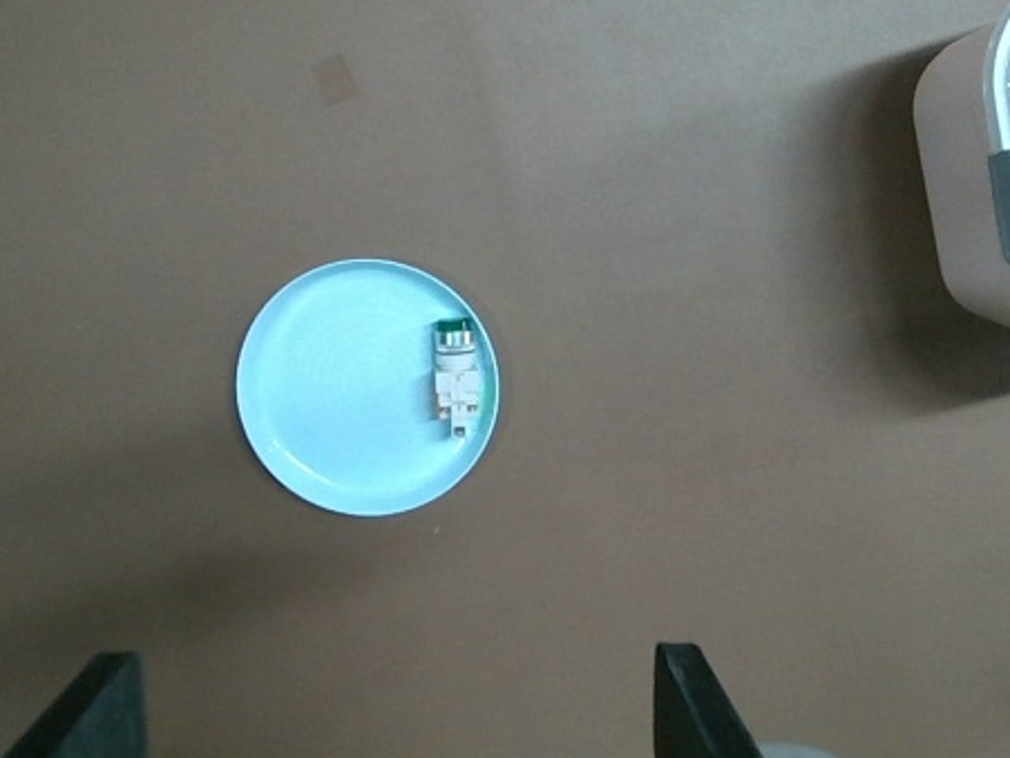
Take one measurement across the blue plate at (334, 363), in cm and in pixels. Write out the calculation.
Actual size ≈ 18.4 cm
Edge pixels: (367, 260), (367, 515)
Size in the image = 515 - 260 = 255 px
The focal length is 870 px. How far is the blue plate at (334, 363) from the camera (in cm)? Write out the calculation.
Depth = focal length × actual size / size in the image = 870 × 18.4 / 255 = 62.8 cm
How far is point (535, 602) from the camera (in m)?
0.651
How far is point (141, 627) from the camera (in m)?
0.651
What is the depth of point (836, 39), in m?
0.591
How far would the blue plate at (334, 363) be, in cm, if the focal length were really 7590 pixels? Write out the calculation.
Depth = focal length × actual size / size in the image = 7590 × 18.4 / 255 = 547.7 cm
